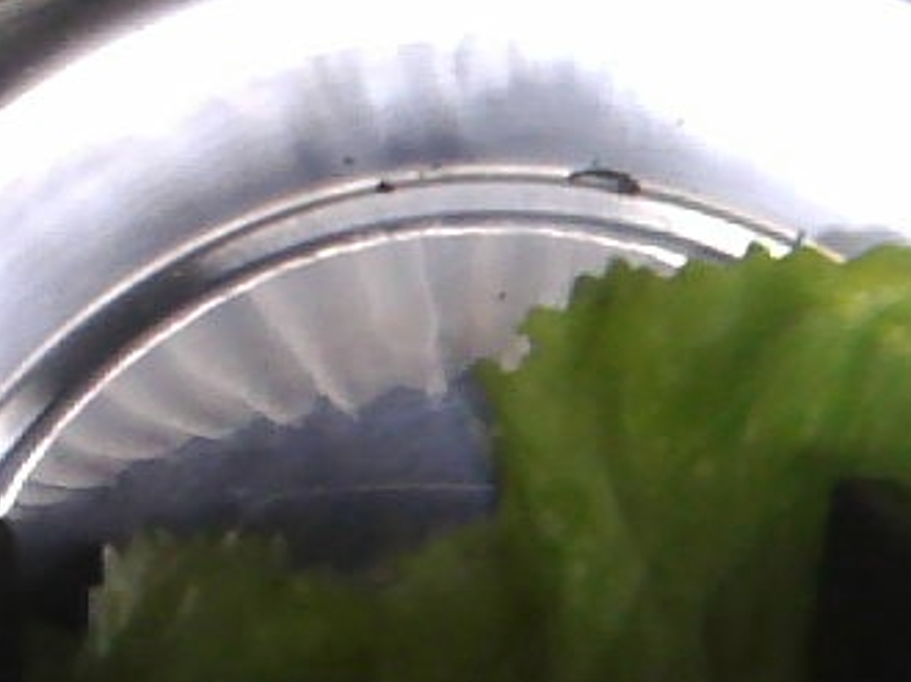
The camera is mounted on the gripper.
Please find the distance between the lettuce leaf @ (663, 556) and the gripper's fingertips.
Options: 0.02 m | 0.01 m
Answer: 0.02 m
